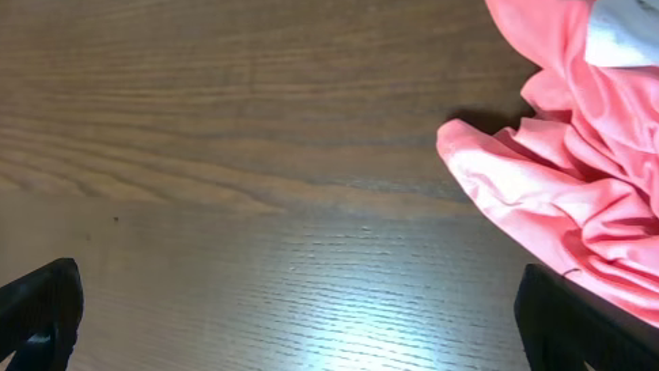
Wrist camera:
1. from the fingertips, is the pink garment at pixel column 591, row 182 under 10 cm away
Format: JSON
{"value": false}
